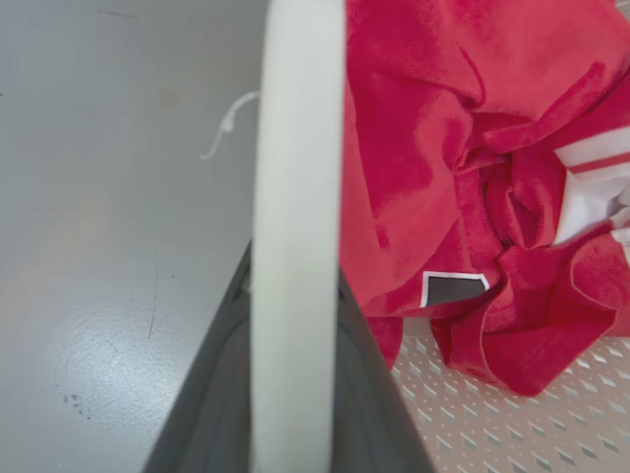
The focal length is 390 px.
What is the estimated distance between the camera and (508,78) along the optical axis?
0.474ft

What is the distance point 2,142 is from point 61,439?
0.539ft

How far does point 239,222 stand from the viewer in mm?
214

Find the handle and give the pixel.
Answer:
(295,147)

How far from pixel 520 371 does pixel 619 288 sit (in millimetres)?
62

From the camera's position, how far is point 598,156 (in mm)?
172

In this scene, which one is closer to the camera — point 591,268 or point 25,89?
point 25,89

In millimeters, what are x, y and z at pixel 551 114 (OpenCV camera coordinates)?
(97, -50, 167)

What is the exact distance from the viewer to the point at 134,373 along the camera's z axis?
0.21m

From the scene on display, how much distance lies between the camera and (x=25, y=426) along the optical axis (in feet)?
0.65

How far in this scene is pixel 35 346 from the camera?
19.2 centimetres

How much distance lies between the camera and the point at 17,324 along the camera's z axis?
0.613ft

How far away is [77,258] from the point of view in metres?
0.19

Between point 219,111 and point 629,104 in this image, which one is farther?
point 219,111

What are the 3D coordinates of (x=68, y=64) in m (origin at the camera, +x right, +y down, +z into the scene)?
(-0.115, -0.081, 0.168)

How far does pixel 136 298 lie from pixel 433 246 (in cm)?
15.4

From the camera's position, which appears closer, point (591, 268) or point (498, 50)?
point (498, 50)

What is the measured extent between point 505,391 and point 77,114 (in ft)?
0.83
